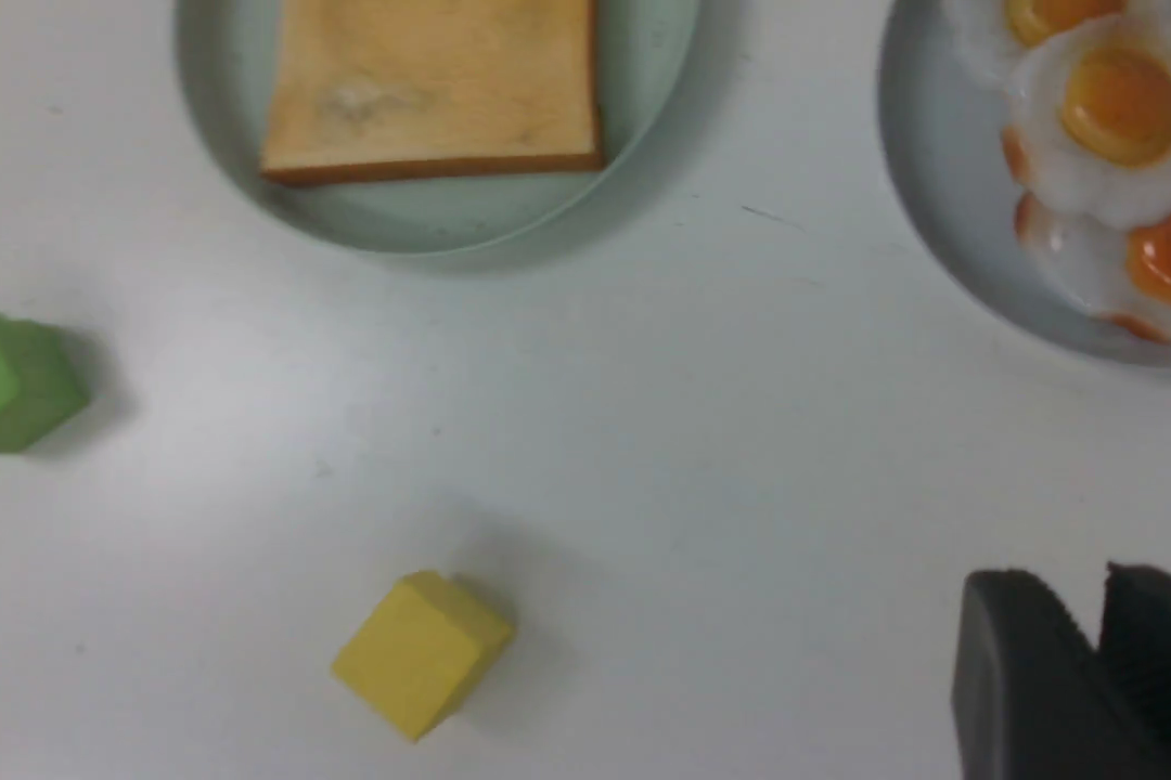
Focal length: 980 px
In a horizontally mirrored copy of this shot, the yellow block at x=422, y=653 sits on which side of the green block at x=17, y=379, right or left?
a. left
b. right
=> a
Which way should the camera turn, left or right, for the green block at x=17, y=379 to still be visible after whatever is at the centre of the current view has left the frame?
a. left
b. right
=> a
